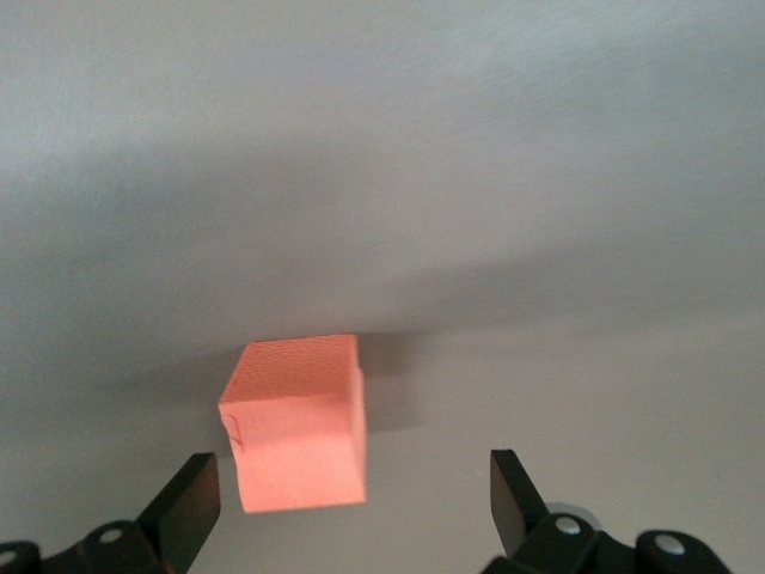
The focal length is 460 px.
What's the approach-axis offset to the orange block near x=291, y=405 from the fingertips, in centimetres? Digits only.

3.2

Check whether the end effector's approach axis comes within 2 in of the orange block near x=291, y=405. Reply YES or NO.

YES

